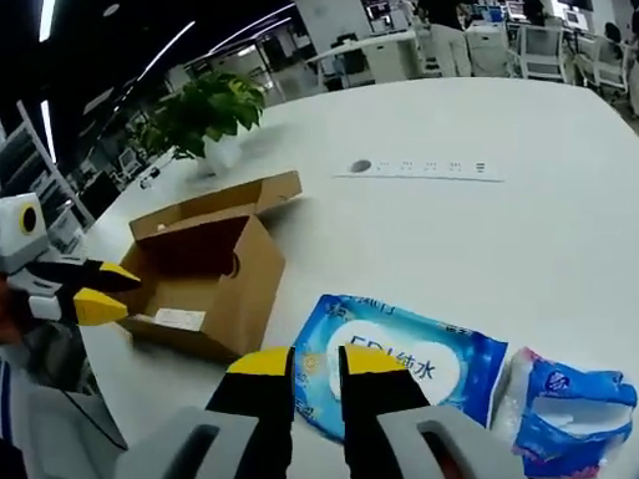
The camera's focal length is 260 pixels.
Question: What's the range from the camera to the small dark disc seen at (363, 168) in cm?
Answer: 45.7 centimeters.

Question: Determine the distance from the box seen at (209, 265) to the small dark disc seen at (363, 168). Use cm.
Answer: It's about 31.3 centimeters.

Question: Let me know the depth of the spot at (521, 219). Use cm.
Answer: Somewhere near 25.8 centimeters.

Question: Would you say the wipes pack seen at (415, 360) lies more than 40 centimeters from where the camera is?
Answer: no

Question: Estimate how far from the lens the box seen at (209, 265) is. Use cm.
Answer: Maybe 39.9 centimeters.

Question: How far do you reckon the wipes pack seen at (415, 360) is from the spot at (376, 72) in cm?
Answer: 315.7 centimeters or so.

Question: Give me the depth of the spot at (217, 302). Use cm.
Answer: Roughly 22.8 centimeters.

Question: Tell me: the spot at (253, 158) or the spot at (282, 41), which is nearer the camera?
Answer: The spot at (253, 158) is closer.

